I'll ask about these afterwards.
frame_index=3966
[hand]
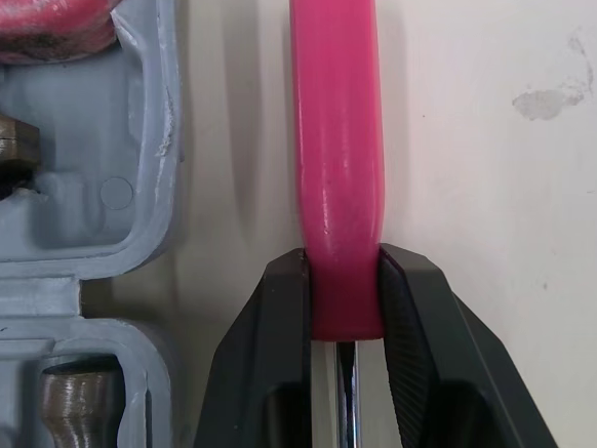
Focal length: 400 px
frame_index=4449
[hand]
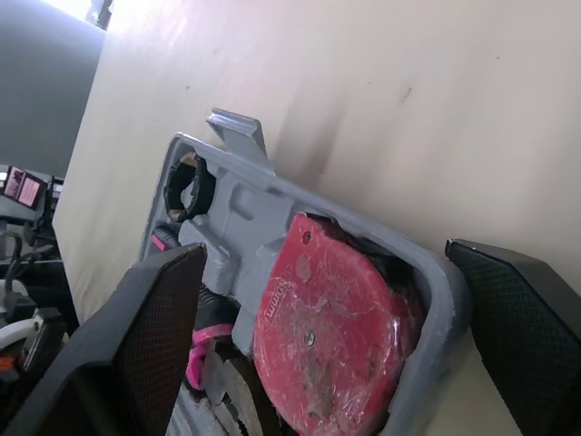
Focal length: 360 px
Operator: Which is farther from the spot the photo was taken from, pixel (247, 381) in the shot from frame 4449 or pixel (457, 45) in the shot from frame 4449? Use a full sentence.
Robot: Ranking pixel (247, 381) in the shot from frame 4449 and pixel (457, 45) in the shot from frame 4449 by depth, the farther comes out as pixel (247, 381) in the shot from frame 4449.
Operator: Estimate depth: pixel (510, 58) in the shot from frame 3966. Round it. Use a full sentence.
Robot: Along the camera's viewing axis, pixel (510, 58) in the shot from frame 3966 is 11 centimeters out.
